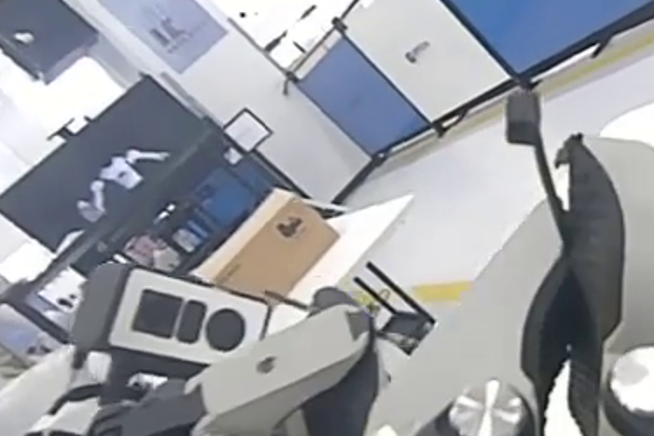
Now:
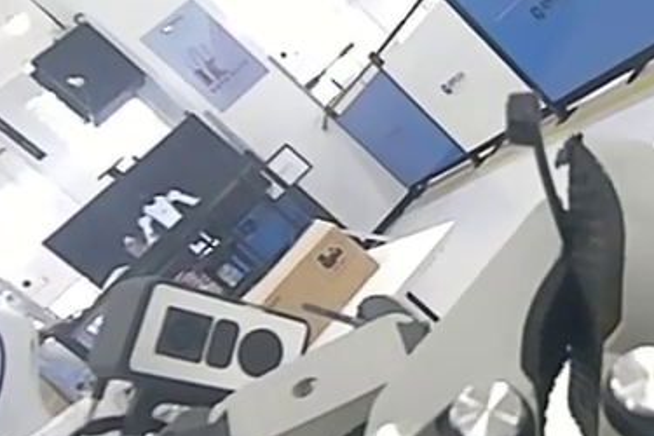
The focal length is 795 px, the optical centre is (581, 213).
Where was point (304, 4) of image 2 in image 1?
out of view
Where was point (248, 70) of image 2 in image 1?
[206, 31]
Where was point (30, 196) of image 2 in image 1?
out of view
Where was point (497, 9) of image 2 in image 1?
out of view
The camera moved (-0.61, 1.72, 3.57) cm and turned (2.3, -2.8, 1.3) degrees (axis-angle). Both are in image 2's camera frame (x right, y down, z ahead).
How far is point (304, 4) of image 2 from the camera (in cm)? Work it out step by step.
In image 1: out of view, so can't triangulate
Estimated depth ≈ 582.8 cm
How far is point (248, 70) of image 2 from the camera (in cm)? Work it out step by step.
In image 1: (206, 31)
Lens distortion: too large to triangulate
Estimated depth ≈ 444.8 cm
